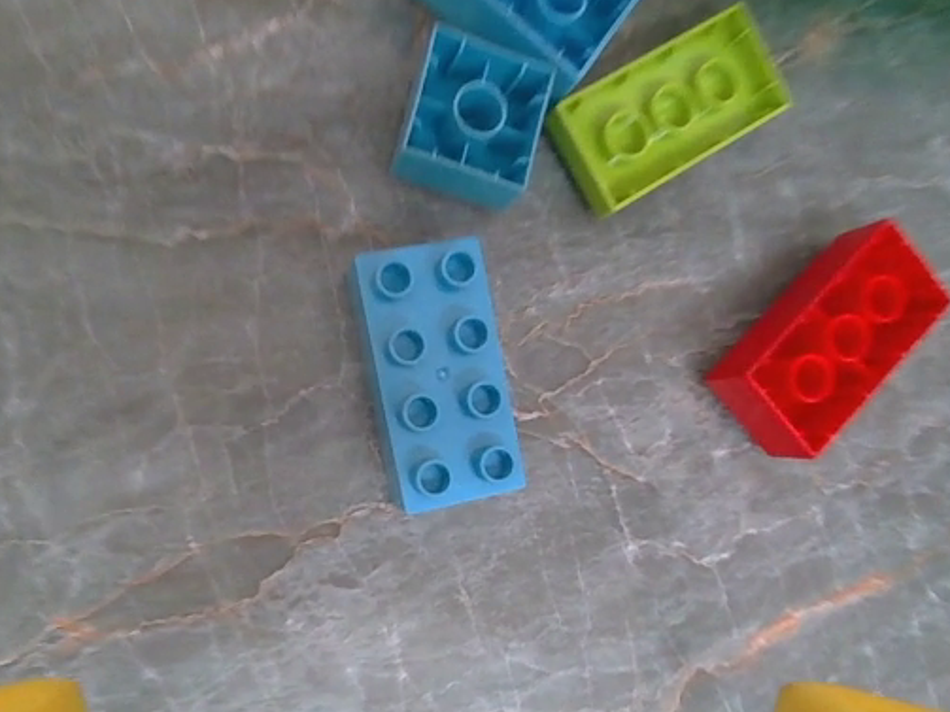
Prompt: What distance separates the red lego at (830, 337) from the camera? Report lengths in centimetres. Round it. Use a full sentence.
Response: The red lego at (830, 337) appears at a camera distance of 20 cm.

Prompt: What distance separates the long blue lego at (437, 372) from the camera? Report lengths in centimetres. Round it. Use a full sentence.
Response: The long blue lego at (437, 372) appears at a camera distance of 18 cm.

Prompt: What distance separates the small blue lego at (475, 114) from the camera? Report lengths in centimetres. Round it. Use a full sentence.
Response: The small blue lego at (475, 114) appears at a camera distance of 18 cm.

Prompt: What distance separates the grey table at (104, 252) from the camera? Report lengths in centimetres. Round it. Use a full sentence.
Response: The grey table at (104, 252) appears at a camera distance of 18 cm.

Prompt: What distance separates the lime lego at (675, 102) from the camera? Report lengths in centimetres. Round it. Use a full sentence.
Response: The lime lego at (675, 102) appears at a camera distance of 20 cm.

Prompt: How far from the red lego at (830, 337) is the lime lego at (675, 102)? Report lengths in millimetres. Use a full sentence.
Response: A straight line from the lime lego at (675, 102) to the red lego at (830, 337) would be 77 mm long.

